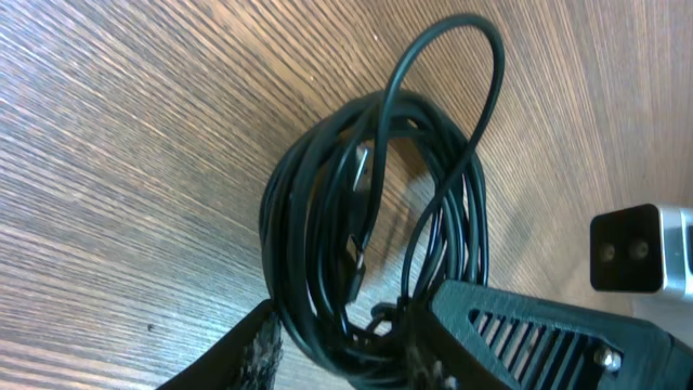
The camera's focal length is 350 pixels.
When you look at this picture and think about how far things are from the camera, which would you say is nearer, the spot at pixel (x=651, y=247) or the spot at pixel (x=520, y=364)? Answer in JSON. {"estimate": "spot at pixel (x=520, y=364)"}
Depth estimate for the spot at pixel (x=169, y=249), please. Report lengths in millimeters. Answer in JSON. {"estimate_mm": 135}
Find the depth of the spot at pixel (x=67, y=309). Report lengths in millimeters. Answer in JSON. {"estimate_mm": 125}
camera to the spot at pixel (x=413, y=17) distance pls
Report lengths in millimeters. Answer in JSON. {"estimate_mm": 152}
What is the distance between the camera and the spot at pixel (x=162, y=332), in millimeters? Answer in JSON. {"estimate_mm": 147}
